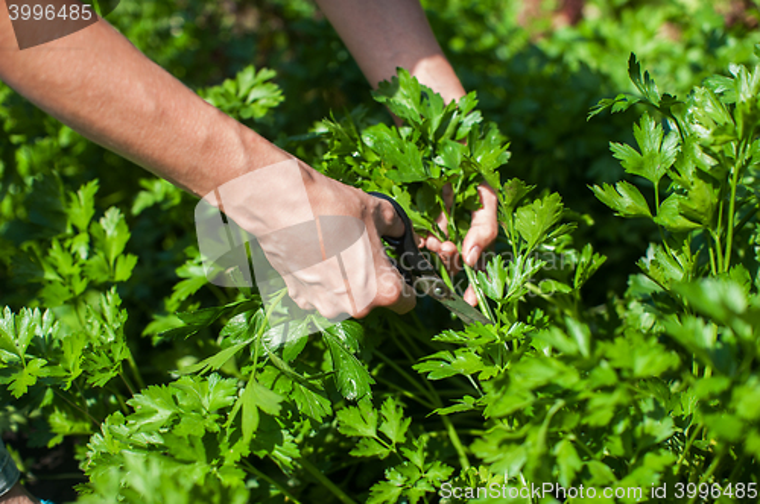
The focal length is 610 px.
What's the distance from my viewpoint to the green leaf at column 347, row 369 in millimetres? Tell me briefly. Answer: 315 mm or so.
